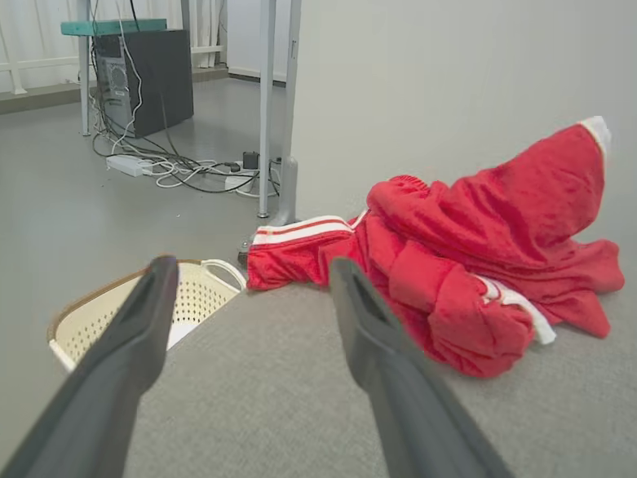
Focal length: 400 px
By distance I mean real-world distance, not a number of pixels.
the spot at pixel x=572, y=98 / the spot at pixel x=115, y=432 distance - 78.6 centimetres
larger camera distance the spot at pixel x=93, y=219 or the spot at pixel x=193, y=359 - the spot at pixel x=93, y=219
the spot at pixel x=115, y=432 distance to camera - 6.2 centimetres
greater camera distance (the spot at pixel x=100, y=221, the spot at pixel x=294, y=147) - the spot at pixel x=100, y=221
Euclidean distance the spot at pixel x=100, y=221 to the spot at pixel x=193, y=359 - 107.7 centimetres
